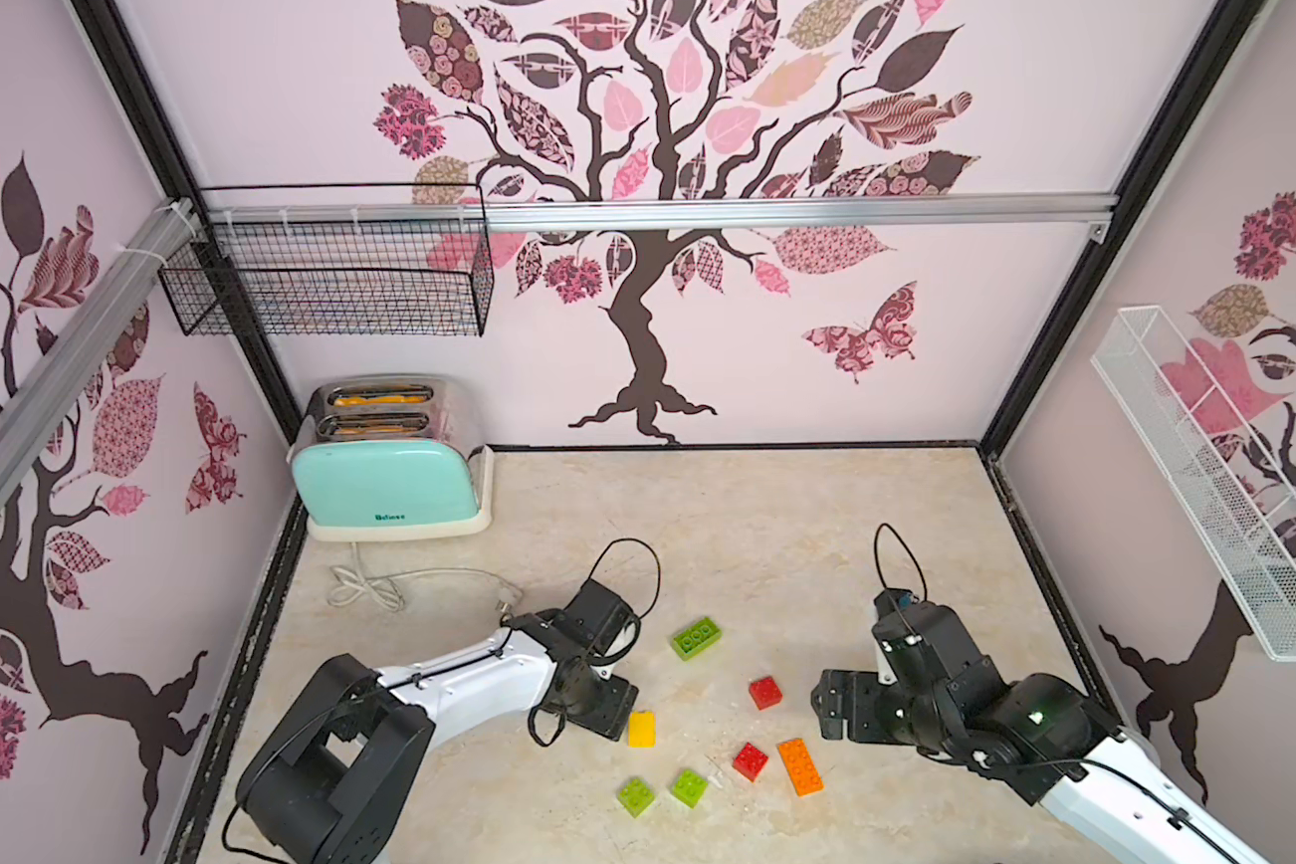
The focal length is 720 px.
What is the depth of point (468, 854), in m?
0.835
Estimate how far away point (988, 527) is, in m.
1.129
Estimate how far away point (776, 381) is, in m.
1.194
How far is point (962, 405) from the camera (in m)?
1.232
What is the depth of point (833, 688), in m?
0.697
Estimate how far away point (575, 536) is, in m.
1.124
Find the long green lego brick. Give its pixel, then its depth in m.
(691, 644), 0.977 m
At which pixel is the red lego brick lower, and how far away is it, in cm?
(751, 761), 87.2 cm
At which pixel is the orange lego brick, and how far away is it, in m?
(797, 758), 0.889 m
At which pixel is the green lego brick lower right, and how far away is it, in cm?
(690, 787), 85.6 cm
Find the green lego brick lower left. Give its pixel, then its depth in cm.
(637, 794), 85.5 cm
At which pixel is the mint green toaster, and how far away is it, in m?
(370, 448), 1.006 m
